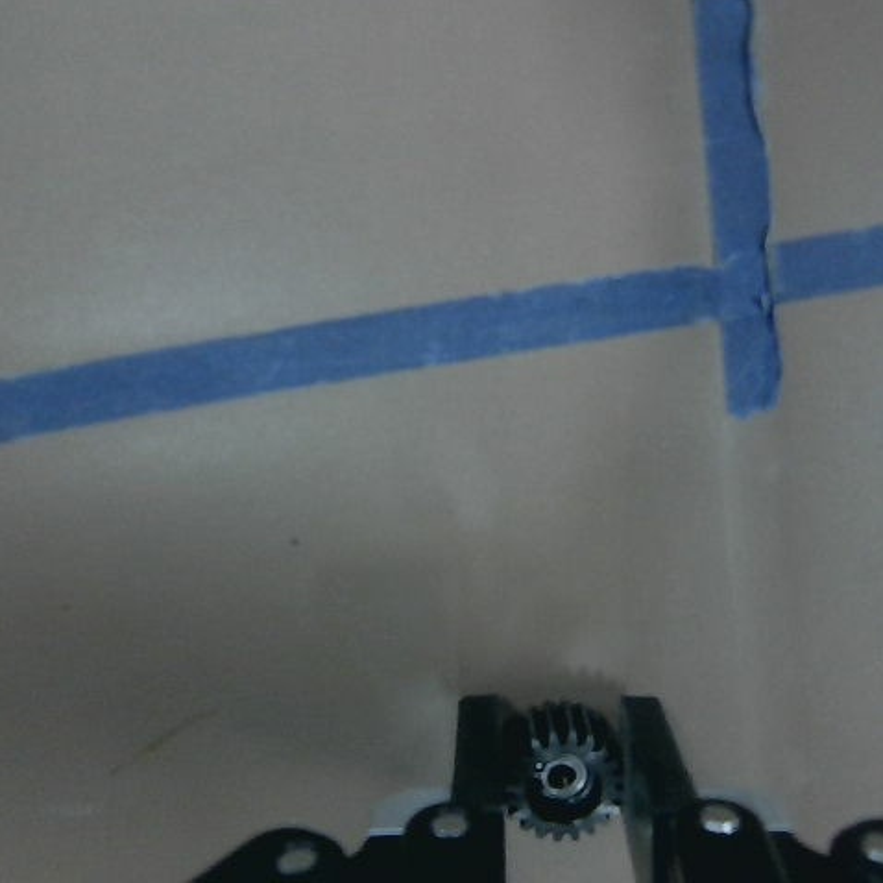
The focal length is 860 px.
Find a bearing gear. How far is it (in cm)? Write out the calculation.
Pixel: (568, 786)
Opposite edges: (556, 837), (582, 707)
Size in pixels = sqrt((582 - 556)**2 + (837 - 707)**2) = 133 px
Physical size ~ 2.3 cm
Depth = focal length * physical size / size in pixels = 860 * 2.3 / 133 = 14.9 cm
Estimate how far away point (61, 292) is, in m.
0.137
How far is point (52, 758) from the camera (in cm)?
16.1
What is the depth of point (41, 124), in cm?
12.9
